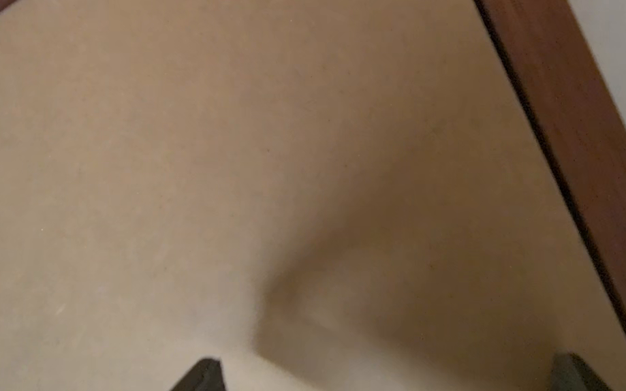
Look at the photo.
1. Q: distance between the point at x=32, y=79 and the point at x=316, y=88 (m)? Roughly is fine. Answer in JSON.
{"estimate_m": 0.07}
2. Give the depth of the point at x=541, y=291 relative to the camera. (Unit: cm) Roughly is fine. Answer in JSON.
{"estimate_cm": 10}
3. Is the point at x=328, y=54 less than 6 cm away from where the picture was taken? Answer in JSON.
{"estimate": false}
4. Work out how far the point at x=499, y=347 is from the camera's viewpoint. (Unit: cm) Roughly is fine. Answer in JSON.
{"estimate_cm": 10}
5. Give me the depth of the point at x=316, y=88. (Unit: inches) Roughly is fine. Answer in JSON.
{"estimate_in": 4}
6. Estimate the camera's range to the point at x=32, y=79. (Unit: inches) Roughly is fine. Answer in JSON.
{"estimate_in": 5}
